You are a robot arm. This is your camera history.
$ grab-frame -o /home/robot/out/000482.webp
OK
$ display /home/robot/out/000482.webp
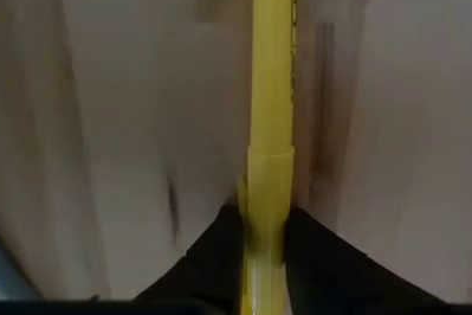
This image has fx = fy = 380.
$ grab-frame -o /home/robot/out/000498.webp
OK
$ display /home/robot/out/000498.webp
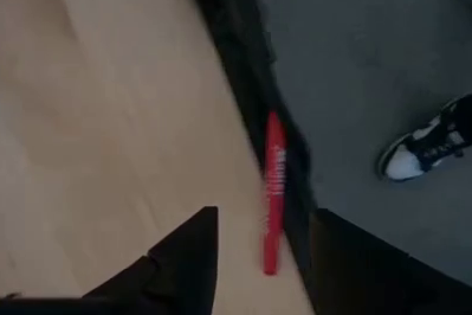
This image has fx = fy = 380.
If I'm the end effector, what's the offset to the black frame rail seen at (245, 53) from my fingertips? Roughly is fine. left 0in, then up 2in, then forward 4in
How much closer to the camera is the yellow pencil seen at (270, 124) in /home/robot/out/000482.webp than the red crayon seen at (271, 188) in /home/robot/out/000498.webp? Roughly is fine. 4in
